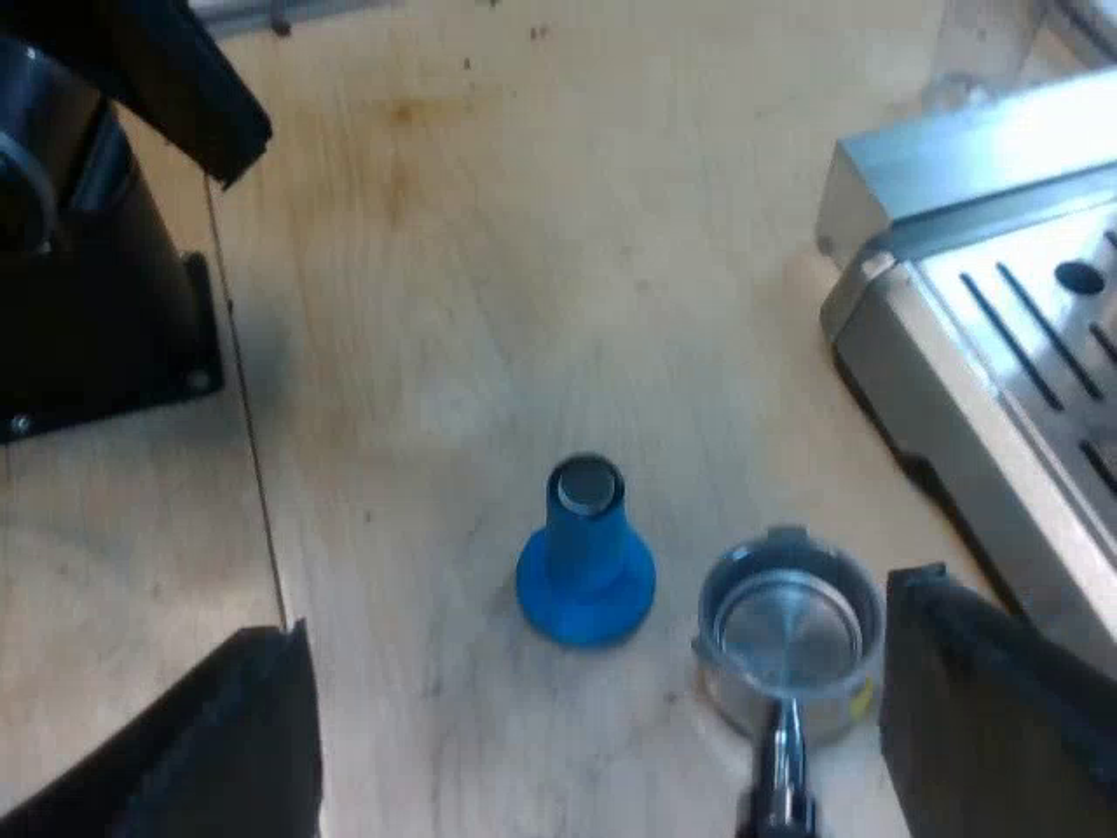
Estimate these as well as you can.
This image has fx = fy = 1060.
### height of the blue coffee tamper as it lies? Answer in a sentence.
Its top is 7.1 cm up.

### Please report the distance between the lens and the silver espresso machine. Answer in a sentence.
The silver espresso machine sits about 39.1 cm away.

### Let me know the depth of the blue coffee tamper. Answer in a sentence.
It's about 35.7 cm away.

